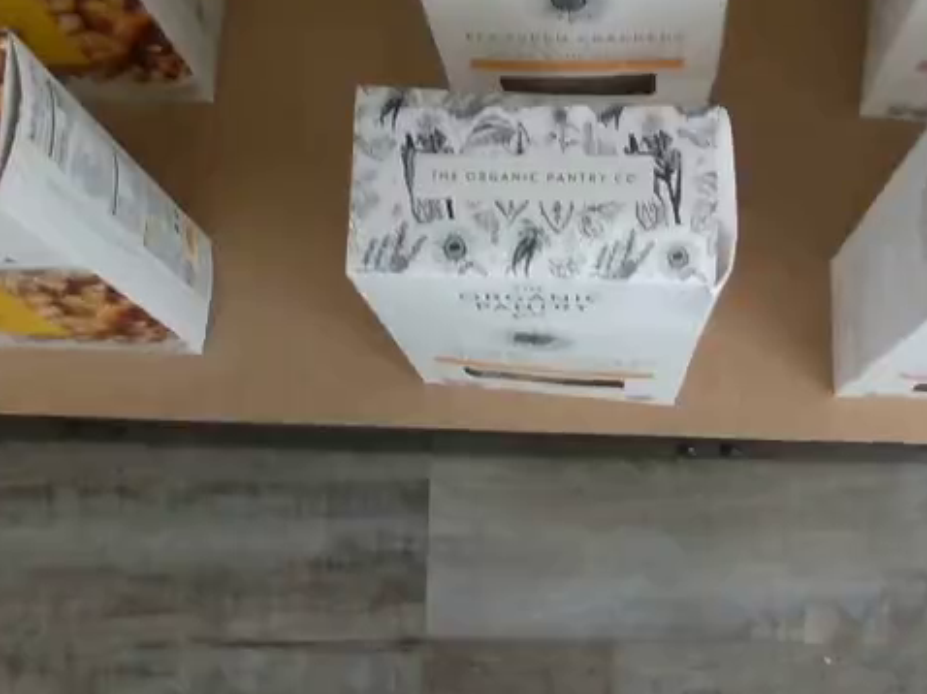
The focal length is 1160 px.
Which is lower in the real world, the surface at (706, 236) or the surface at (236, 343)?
the surface at (236, 343)
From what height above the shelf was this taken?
54.1 cm
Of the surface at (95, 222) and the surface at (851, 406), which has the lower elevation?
the surface at (851, 406)
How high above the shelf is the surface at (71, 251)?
14.7 cm
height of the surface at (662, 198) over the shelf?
19.0 cm
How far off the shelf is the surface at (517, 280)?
17.9 cm
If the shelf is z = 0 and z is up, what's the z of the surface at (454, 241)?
18.5 cm
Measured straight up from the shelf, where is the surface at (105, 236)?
12.6 cm
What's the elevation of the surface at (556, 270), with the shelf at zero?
18.2 cm
